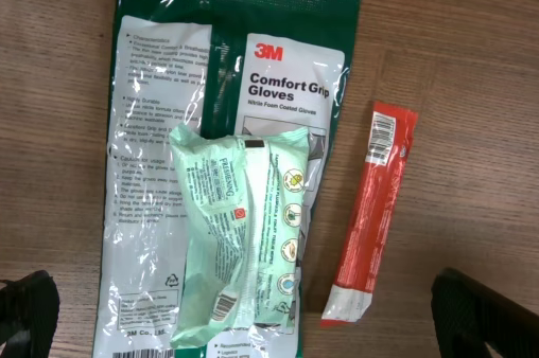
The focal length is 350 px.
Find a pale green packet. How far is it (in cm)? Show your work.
Pixel: (239, 171)
Endpoints: (239, 135), (240, 326)
Size in pixels = √((240 − 239)² + (326 − 135)²) = 191 px
Physical size ≈ 10.8 cm
Depth = focal length × physical size ÷ size in pixels = 350 × 10.8 ÷ 191 = 19.8 cm
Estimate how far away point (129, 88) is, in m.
0.19
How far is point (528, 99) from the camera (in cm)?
23.9
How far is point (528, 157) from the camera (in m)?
0.24
